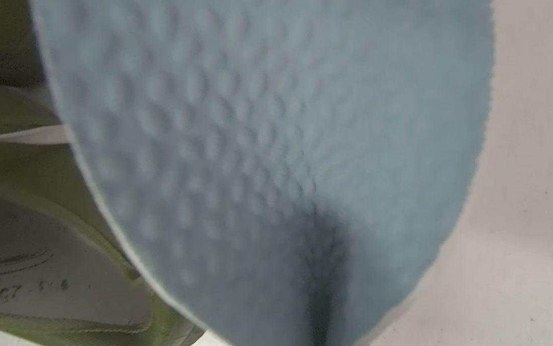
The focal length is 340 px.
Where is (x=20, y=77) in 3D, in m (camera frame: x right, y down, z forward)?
(-0.181, -0.064, 0.244)

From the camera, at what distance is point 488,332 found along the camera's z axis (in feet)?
0.625

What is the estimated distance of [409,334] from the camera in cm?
19.6

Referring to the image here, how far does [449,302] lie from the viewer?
0.195 metres

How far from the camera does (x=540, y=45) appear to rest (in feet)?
0.673

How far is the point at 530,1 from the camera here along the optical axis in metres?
0.209

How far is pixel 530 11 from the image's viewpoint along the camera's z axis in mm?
208

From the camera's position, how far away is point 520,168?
19.8cm

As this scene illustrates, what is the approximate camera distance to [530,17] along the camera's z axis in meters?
0.208

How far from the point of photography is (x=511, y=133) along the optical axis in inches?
7.93
